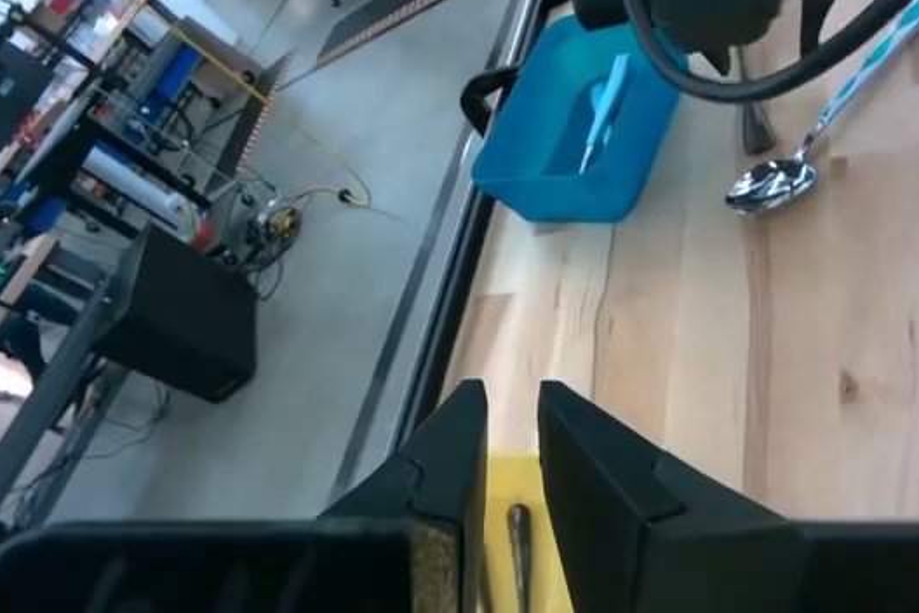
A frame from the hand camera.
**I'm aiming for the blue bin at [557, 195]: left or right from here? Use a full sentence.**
For alignment with the blue bin, the direction of travel is right.

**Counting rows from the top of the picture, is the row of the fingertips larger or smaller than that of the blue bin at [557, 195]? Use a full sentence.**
The row number is larger for the fingertips.

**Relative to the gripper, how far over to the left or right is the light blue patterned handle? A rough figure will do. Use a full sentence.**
The side offset from the fingertips to the light blue patterned handle works out to 11 inches to the right.

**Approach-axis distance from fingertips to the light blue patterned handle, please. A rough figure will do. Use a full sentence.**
The remaining forward travel before the fingers are even with the light blue patterned handle is 12 inches.

